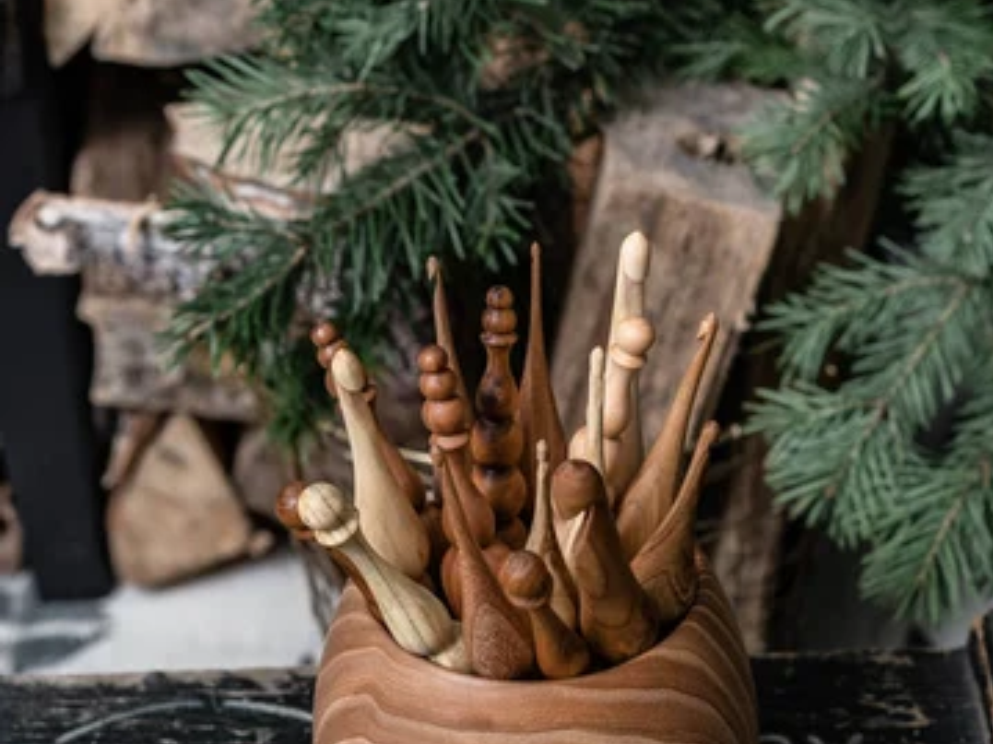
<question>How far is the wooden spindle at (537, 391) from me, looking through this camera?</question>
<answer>1.0 meters</answer>
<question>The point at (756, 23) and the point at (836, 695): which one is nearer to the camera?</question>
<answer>The point at (836, 695)</answer>
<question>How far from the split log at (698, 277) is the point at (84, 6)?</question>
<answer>0.4 meters</answer>
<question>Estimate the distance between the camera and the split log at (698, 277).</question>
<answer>1.3 meters</answer>
